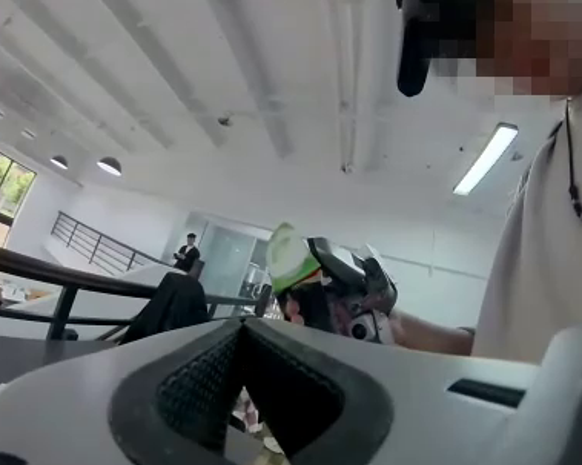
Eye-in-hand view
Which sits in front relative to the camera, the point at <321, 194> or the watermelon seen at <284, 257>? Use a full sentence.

Between the point at <321, 194> and the watermelon seen at <284, 257>, the lens is nearest to the watermelon seen at <284, 257>.

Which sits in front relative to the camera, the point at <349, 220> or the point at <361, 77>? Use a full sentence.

Between the point at <349, 220> and the point at <361, 77>, the lens is nearest to the point at <361, 77>.

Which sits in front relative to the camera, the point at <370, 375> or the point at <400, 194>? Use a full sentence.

Between the point at <370, 375> and the point at <400, 194>, the lens is nearest to the point at <370, 375>.

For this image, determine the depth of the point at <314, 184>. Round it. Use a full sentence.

Along the camera's viewing axis, the point at <314, 184> is 4.0 m out.

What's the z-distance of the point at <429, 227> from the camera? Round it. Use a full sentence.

The point at <429, 227> sits 3.5 m from the camera.

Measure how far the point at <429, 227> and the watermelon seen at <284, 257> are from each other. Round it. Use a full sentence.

Between the point at <429, 227> and the watermelon seen at <284, 257>, the distance is 3.9 m.

